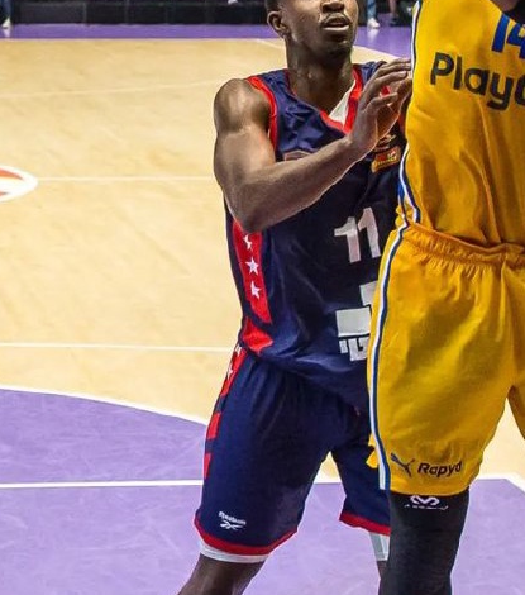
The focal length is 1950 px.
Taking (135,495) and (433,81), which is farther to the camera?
(135,495)

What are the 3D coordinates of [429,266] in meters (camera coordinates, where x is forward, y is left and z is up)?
(3.52, -0.30, 0.06)

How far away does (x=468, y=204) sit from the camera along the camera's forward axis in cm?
347

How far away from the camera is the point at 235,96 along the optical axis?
401cm

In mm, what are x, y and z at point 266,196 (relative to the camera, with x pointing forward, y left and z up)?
(3699, -7, 191)

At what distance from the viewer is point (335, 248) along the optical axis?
4083 millimetres

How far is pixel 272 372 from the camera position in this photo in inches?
159

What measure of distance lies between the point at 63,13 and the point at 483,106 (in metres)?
22.0

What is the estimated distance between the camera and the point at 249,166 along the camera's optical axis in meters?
3.82

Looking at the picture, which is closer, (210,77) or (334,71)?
(334,71)

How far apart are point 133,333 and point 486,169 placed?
5259mm

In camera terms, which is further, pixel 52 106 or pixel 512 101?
pixel 52 106

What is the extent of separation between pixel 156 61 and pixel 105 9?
484 cm

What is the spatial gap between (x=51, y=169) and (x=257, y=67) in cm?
634

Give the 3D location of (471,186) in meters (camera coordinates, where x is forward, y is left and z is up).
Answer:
(3.46, -0.37, 0.20)

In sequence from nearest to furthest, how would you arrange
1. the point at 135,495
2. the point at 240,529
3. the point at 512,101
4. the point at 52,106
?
the point at 512,101, the point at 240,529, the point at 135,495, the point at 52,106

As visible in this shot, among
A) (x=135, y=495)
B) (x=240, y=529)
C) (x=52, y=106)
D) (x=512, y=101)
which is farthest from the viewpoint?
(x=52, y=106)

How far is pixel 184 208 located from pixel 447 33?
27.4ft

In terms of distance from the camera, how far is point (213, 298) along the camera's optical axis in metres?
9.32

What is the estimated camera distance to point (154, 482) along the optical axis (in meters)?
6.51

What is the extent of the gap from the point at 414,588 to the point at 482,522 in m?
2.54

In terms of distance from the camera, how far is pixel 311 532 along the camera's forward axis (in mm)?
6044

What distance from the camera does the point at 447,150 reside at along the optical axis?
3463 mm
